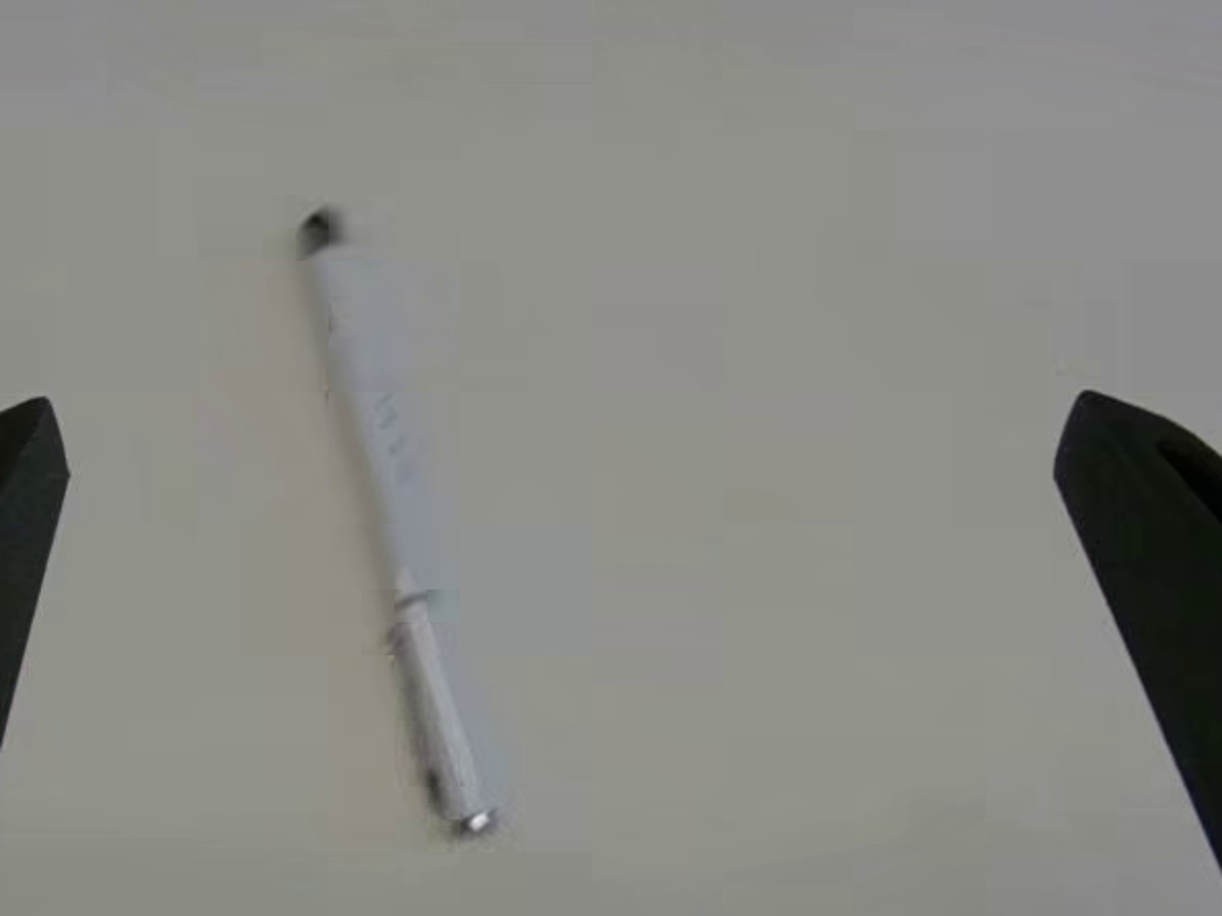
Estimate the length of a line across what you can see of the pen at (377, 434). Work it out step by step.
Real span ~ 14.4 cm
Opposite edges: (327, 211), (468, 834)
Span in the image = sqrt((468 - 327)**2 + (834 - 211)**2) = 639 px
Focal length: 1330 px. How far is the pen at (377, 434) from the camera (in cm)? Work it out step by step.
Depth = focal length * real span / span in the image = 1330 * 14.4 / 639 = 30.0 cm
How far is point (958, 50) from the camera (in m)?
0.35
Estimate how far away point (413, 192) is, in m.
0.32
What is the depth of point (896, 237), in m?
0.33
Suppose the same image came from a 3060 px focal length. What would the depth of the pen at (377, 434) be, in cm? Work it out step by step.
Depth = focal length * real span / span in the image = 3060 * 14.4 / 639 = 69.0 cm
